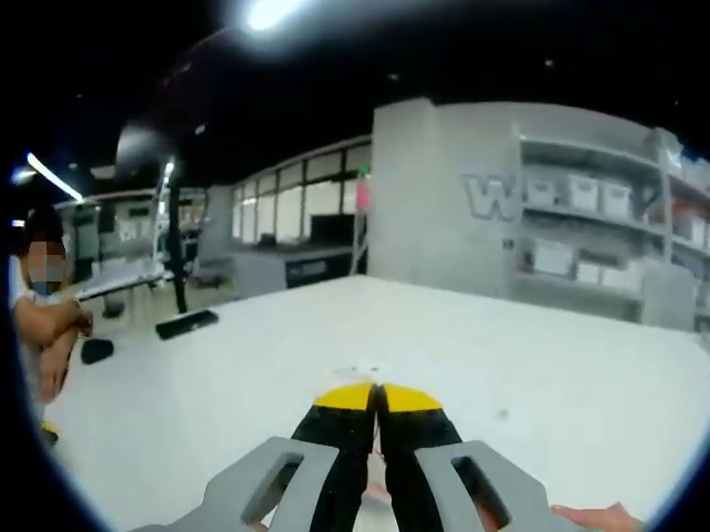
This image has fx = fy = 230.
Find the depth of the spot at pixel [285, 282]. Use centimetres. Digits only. 218.2
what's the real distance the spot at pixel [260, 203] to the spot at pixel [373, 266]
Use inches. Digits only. 132.8
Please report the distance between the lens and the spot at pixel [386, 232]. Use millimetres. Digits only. 3522
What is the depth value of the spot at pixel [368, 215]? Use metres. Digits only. 3.606
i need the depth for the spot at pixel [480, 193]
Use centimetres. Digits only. 278.9
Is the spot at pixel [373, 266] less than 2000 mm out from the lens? No
